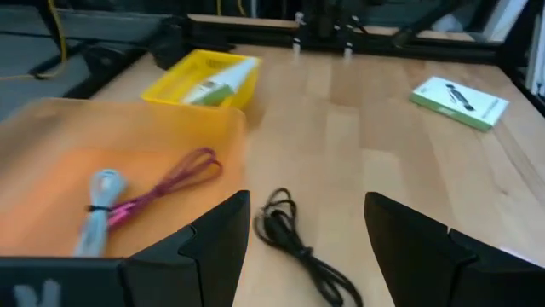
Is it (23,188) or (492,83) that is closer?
(23,188)

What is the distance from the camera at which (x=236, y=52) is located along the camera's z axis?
1.904 feet

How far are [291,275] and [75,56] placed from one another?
124.89 inches

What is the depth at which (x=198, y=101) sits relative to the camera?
0.36 m

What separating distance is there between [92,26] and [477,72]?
3750mm

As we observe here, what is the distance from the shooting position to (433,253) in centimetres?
6.5

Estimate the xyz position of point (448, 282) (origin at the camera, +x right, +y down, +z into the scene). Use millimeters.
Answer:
(38, 28, 60)

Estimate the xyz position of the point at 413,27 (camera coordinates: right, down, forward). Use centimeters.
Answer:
(27.4, -25.5, 54.3)

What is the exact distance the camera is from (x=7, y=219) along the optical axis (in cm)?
26.7

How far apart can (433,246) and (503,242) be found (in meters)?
0.28

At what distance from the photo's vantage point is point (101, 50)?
51.0cm

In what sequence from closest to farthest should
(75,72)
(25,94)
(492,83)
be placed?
(492,83)
(25,94)
(75,72)

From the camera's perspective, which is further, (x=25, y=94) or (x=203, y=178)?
(x=25, y=94)

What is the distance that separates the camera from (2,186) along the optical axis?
0.28 metres

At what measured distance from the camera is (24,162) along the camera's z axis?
30.8 centimetres

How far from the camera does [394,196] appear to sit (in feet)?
0.99

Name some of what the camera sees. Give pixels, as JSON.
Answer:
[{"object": "reddish cable", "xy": [166, 187]}]

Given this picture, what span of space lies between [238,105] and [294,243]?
0.718 feet
